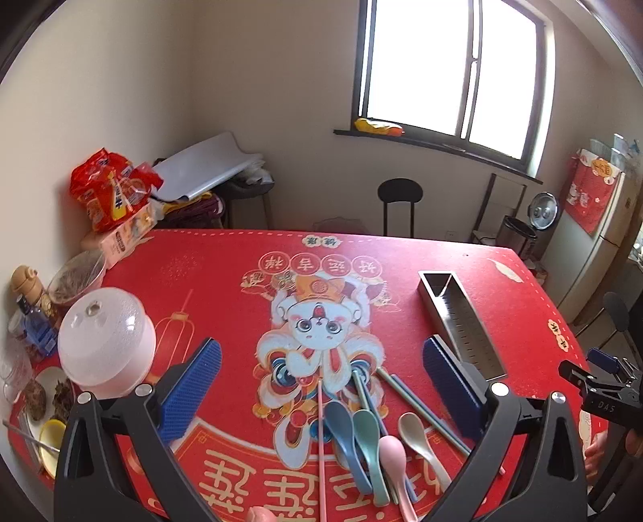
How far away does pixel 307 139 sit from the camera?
116.3 centimetres

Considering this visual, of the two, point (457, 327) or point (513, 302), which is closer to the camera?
point (457, 327)

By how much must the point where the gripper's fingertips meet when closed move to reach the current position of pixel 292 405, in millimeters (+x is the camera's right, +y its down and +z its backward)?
(-40, 168, -191)

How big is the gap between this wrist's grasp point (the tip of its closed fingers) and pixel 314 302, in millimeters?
361

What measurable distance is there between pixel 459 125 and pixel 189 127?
157.2 cm

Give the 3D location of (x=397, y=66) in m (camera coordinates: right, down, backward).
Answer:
(0.435, -1.121, -0.989)

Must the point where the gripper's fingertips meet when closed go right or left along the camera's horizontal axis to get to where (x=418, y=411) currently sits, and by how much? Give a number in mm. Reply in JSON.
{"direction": "right", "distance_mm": 152}

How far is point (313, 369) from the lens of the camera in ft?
1.223

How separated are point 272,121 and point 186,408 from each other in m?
1.316

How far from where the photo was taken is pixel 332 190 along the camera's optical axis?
4.388ft

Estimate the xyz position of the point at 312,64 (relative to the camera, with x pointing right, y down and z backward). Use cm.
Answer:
(-3.3, -100.3, -91.6)

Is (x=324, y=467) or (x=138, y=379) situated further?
(x=138, y=379)

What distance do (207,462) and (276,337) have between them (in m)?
0.246

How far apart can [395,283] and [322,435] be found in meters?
0.370

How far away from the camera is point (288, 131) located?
113.7 centimetres

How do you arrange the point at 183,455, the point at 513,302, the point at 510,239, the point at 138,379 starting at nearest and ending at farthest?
the point at 183,455
the point at 138,379
the point at 513,302
the point at 510,239

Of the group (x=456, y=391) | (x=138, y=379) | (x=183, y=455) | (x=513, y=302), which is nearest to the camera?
(x=456, y=391)

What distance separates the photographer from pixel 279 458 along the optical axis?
0.255 m

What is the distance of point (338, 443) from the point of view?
0.278 metres

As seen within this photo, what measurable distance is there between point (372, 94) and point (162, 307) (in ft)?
4.565

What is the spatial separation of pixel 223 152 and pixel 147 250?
693 millimetres

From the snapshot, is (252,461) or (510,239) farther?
(510,239)

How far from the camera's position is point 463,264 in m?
0.625

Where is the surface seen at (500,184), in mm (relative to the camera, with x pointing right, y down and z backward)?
(1211, -555, -1263)

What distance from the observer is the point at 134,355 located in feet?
0.907

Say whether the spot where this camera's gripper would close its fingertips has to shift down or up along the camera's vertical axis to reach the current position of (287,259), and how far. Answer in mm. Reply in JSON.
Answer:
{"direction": "up", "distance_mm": 54}

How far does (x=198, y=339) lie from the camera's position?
394 mm
